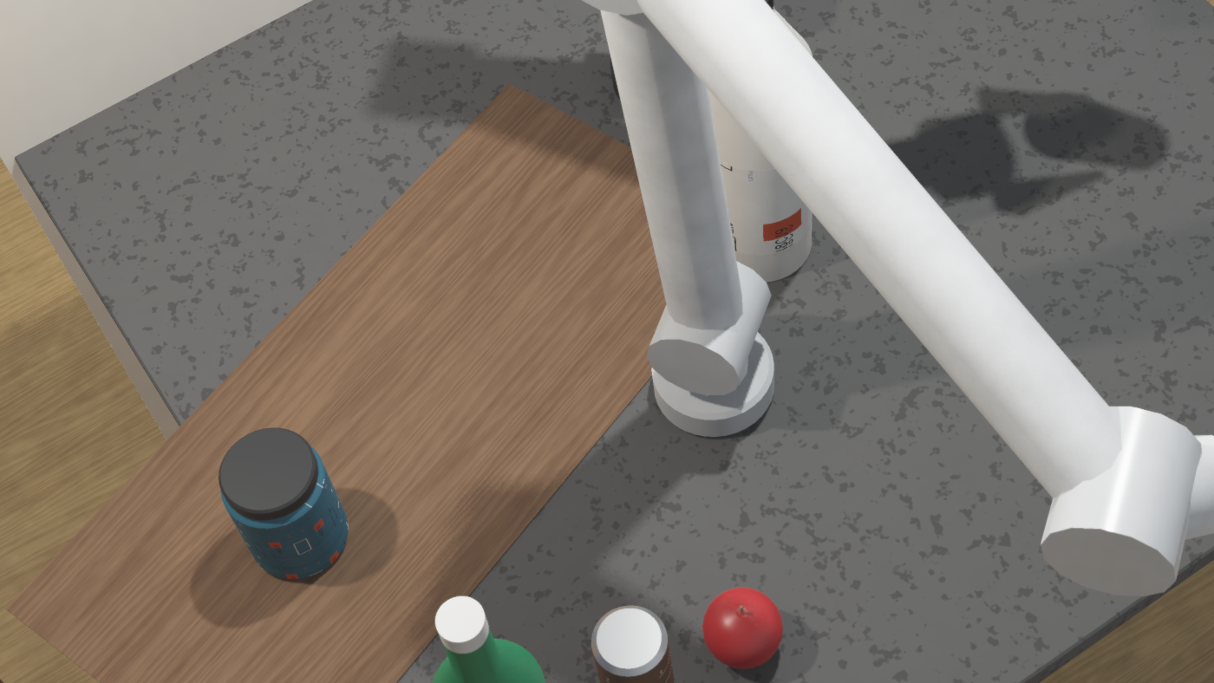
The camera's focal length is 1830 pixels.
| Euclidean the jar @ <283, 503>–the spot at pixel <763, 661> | 0.4 m |
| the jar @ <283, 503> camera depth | 1.4 m |
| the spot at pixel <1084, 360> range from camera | 1.5 m |
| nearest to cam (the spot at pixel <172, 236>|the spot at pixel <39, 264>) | The spot at pixel <172, 236> |
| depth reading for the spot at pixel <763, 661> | 1.4 m |
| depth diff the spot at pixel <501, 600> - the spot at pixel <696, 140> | 0.2 m |
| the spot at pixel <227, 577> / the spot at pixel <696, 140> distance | 0.5 m |
